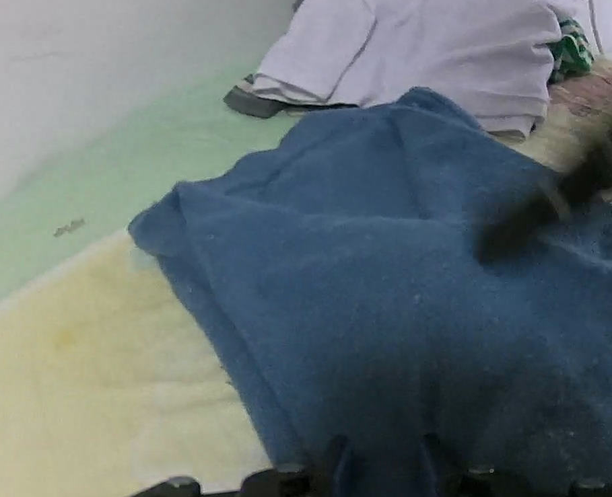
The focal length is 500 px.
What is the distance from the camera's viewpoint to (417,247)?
7.94 inches

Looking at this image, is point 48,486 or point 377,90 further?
point 377,90

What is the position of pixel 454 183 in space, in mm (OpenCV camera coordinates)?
(78, -36, 262)

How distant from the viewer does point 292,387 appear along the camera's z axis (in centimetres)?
17.7

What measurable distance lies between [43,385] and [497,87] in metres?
0.36

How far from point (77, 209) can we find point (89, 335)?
179mm

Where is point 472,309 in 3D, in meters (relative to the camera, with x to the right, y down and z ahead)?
(0.057, 0.020, 0.166)

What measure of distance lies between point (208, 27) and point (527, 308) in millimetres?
497

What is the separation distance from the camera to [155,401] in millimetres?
221

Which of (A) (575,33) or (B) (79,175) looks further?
(B) (79,175)

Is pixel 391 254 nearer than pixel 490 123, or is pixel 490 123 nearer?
pixel 391 254

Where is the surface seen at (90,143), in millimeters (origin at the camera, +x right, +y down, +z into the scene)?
(-242, -123, 519)

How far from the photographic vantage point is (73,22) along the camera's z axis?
17.96 inches

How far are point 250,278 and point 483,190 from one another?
4.95 inches

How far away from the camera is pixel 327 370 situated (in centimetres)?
17.4

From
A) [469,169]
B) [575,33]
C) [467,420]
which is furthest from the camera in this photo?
[575,33]

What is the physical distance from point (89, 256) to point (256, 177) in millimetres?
133

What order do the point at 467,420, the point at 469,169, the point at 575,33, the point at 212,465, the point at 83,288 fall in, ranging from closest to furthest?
1. the point at 467,420
2. the point at 212,465
3. the point at 469,169
4. the point at 83,288
5. the point at 575,33

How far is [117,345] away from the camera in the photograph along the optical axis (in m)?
0.26

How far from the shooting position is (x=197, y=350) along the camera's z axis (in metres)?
0.24

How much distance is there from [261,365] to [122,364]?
3.87 inches

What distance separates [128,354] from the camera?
0.820 ft

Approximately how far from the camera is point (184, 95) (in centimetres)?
53.8
